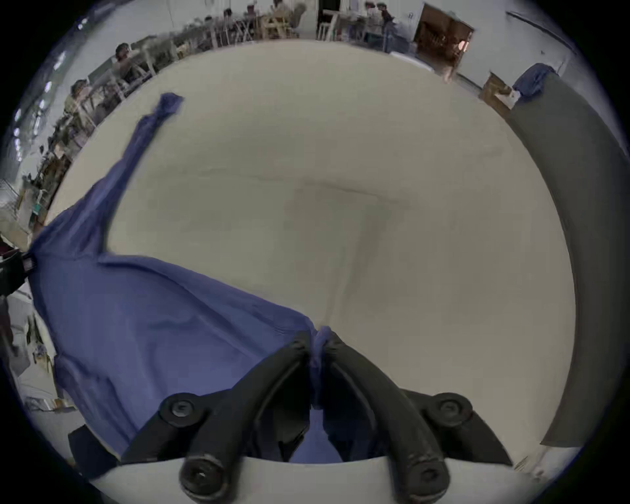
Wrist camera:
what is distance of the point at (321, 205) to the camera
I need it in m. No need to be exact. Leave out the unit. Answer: 0.23
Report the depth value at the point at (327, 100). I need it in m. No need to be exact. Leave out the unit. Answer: 0.27
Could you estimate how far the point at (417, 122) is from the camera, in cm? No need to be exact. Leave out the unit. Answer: 25
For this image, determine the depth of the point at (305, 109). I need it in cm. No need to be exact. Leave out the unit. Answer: 27
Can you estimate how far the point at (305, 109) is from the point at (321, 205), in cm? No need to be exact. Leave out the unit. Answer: 20
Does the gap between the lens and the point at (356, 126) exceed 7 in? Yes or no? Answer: yes
